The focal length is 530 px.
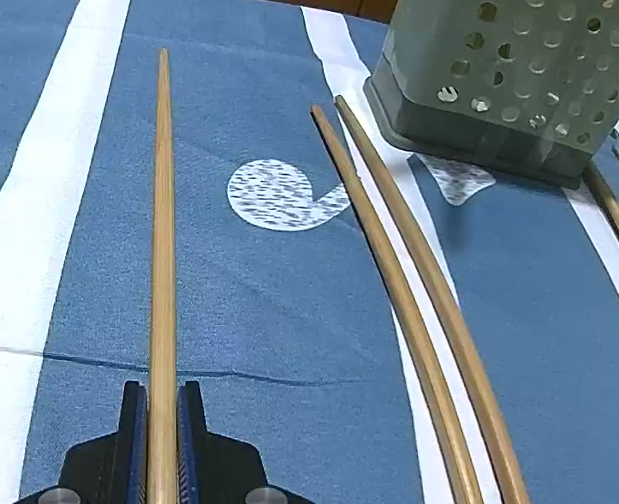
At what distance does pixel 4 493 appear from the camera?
0.096 m

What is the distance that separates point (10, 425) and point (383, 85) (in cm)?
21.5

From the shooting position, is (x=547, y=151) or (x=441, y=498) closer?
(x=441, y=498)

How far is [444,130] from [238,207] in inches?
4.42

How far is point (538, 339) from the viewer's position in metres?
0.184

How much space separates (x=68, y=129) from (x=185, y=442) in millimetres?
140

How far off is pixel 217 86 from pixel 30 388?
0.159 m

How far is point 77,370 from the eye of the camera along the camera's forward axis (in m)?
0.123

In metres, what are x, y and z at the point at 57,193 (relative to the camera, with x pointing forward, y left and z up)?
(0.160, 0.082, 0.020)

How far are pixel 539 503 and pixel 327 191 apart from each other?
0.133 m

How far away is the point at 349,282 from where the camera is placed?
0.172 m

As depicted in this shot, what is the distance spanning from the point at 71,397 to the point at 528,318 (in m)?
0.160

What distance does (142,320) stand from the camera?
139mm

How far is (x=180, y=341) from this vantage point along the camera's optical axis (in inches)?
5.47

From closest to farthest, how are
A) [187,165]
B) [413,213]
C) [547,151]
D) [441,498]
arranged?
1. [441,498]
2. [187,165]
3. [413,213]
4. [547,151]

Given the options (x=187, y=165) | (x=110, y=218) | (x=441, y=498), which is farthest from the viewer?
(x=187, y=165)

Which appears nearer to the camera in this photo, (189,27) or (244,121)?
(244,121)

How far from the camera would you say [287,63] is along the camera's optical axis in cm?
25.8

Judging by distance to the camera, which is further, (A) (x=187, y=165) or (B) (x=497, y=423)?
(A) (x=187, y=165)

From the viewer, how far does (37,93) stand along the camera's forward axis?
0.191 meters

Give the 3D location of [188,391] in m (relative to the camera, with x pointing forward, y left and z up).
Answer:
(0.108, 0.025, -0.030)

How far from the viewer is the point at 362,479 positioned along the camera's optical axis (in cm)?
12.9

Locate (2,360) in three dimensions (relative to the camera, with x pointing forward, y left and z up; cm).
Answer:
(11.7, 7.8, -2.8)
